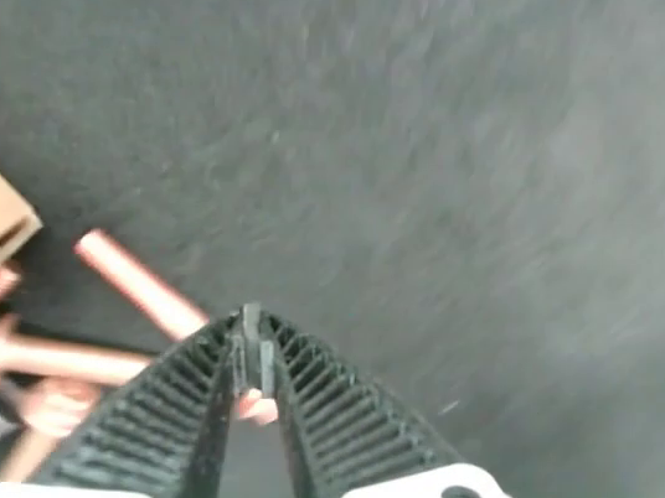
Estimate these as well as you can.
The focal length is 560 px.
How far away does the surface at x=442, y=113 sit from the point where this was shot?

16.8cm

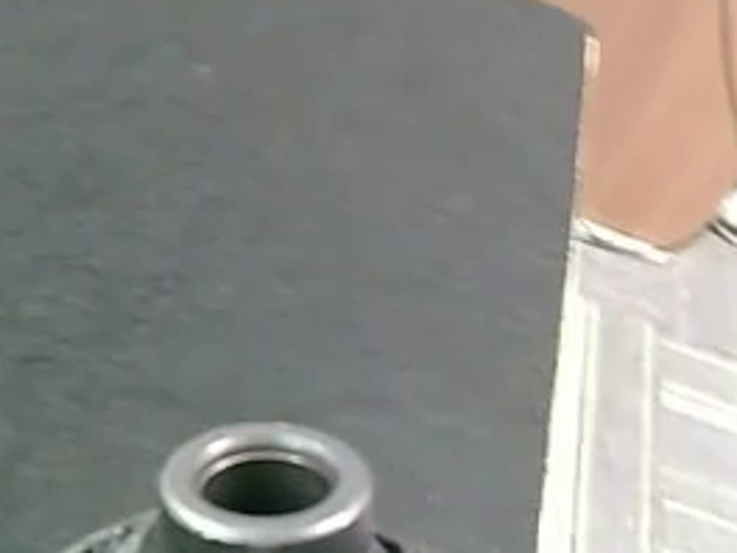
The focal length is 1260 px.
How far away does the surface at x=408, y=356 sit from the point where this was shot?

28.0cm

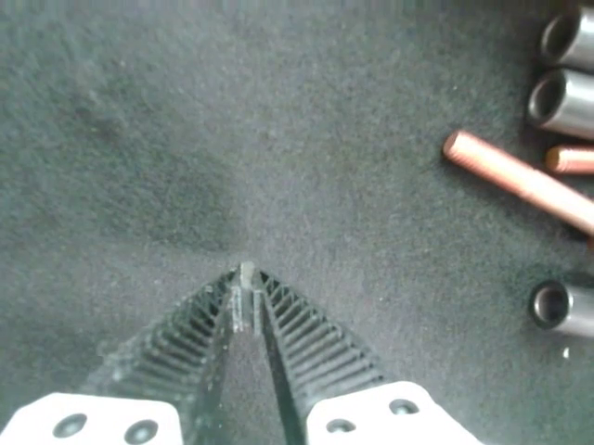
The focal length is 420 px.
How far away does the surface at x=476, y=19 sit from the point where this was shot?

16.4cm

